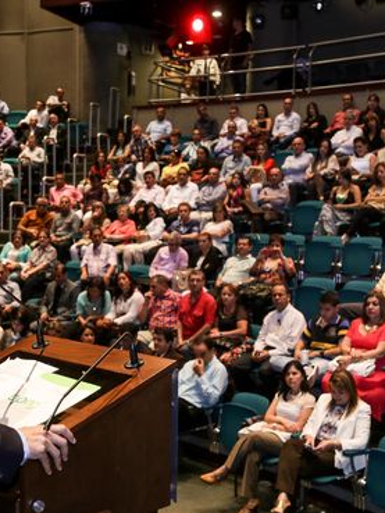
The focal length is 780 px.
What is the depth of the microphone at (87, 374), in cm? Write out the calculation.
Edge pixels: (46, 430), (134, 342)
Actual size across the view ≈ 29.5 cm
Apparent size = sqrt((134 - 46)^2 + (430 - 342)^2) = 124 px
Depth = focal length * actual size / apparent size = 780 * 29.5 / 124 = 185.6 cm
